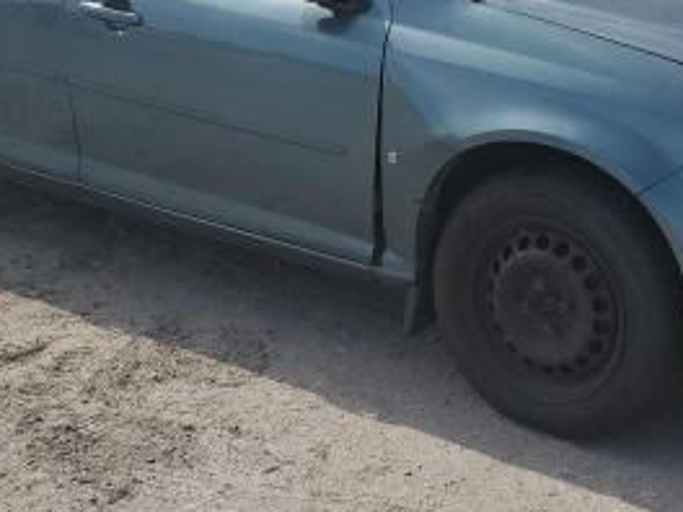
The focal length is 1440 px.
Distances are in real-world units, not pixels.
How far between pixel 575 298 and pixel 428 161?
0.52m

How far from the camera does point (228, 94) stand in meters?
4.04

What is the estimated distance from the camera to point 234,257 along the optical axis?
5.03 meters

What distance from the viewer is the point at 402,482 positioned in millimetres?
3526

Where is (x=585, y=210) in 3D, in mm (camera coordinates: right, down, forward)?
(575, -106, 3369)

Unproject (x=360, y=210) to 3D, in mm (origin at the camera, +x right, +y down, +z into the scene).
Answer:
(52, -121, 3855)

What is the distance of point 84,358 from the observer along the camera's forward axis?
4.28 metres

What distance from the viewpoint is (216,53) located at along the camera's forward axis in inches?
159

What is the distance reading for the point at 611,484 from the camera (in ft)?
11.4

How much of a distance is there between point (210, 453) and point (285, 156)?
0.84 m

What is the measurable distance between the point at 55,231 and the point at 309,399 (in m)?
1.76

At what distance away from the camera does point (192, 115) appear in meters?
4.16

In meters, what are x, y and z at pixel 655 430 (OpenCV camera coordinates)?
(0.81, 0.45, 3.71)

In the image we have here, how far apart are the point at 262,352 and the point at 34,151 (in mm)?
1076

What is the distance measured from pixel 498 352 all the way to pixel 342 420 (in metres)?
0.47

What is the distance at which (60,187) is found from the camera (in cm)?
470

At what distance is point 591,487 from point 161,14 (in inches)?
71.9

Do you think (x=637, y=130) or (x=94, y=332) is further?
(x=94, y=332)

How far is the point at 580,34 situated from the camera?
11.4 ft

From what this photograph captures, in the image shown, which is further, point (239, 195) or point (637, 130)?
point (239, 195)
